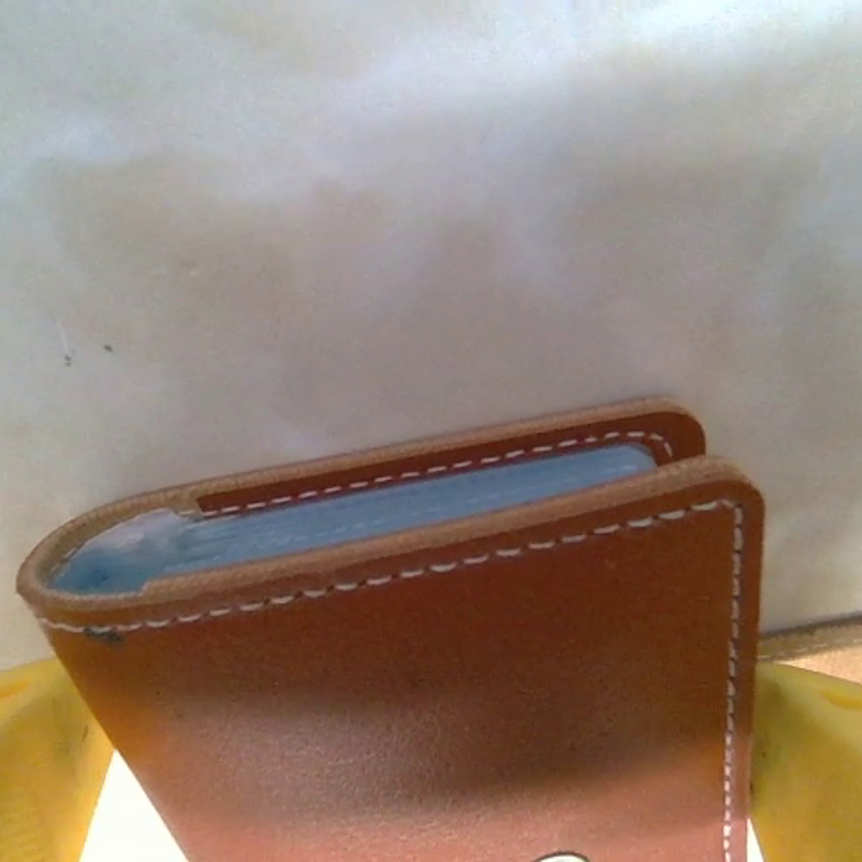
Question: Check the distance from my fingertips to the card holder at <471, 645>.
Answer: 0.028 metres

